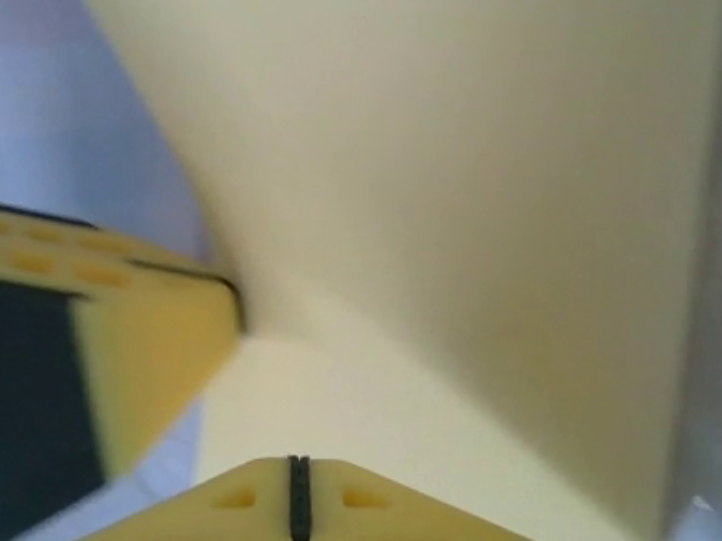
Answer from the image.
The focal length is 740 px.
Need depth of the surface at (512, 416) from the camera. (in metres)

0.112

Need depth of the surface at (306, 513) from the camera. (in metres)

0.075

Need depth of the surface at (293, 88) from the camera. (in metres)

0.127

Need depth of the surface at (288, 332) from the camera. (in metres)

0.145

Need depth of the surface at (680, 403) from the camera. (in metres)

0.094

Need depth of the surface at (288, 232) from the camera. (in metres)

0.137

